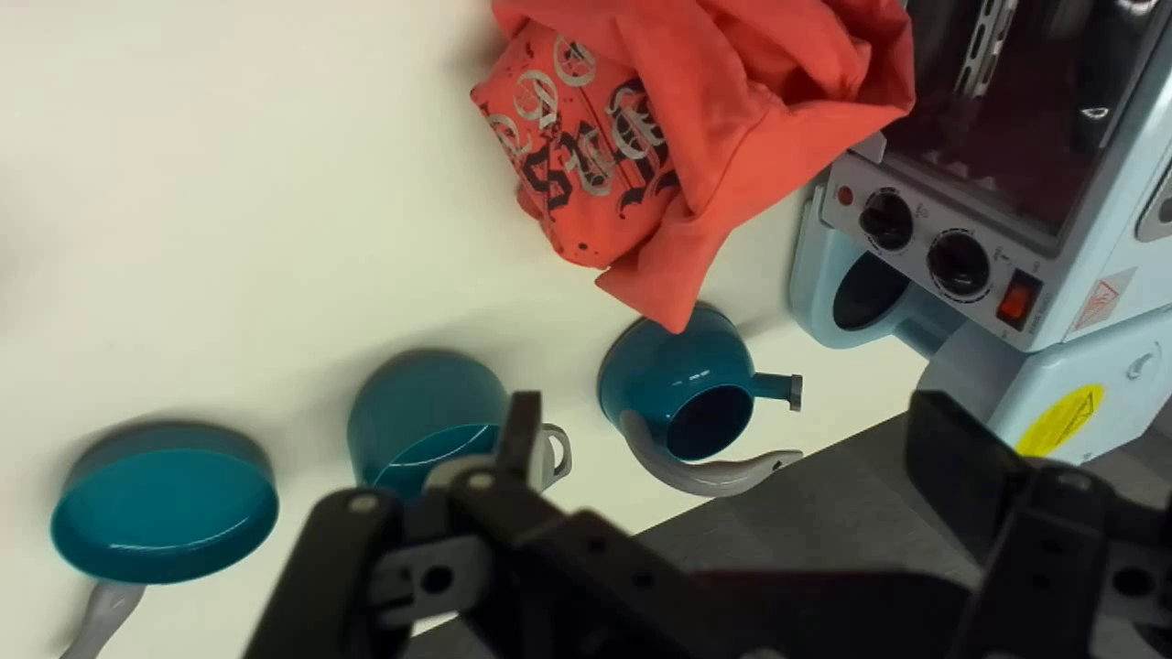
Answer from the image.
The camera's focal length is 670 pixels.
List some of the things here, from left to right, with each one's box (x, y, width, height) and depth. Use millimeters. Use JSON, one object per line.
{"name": "teal frying pan", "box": [50, 422, 228, 237], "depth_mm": 424}
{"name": "red cloth", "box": [472, 0, 442, 332], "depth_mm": 316}
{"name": "teal kettle", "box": [598, 305, 205, 192], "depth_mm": 487}

